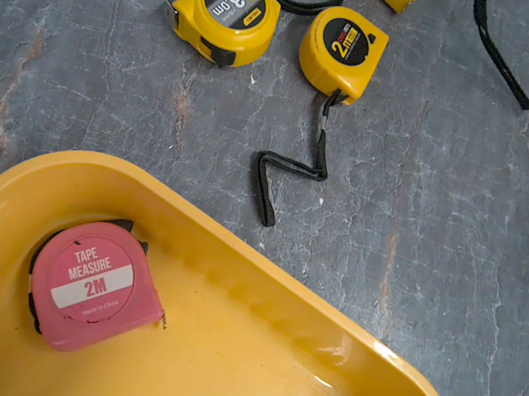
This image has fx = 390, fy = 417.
What's the pink tape measure at (91, 292)'s width? Round it.
Answer: Approximately 6 cm
What is the depth value of the pink tape measure at (91, 292)? Round it.
Answer: Approximately 20 cm
